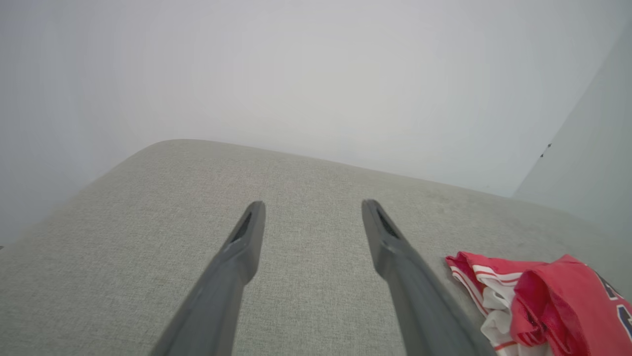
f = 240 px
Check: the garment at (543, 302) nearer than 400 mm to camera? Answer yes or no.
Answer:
yes
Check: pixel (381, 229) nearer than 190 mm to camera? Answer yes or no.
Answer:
yes
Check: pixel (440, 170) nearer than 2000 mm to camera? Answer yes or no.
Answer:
yes
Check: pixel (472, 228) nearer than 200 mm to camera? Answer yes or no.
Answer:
no
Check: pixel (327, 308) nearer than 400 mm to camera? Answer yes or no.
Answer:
yes
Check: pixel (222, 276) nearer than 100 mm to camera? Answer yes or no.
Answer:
yes
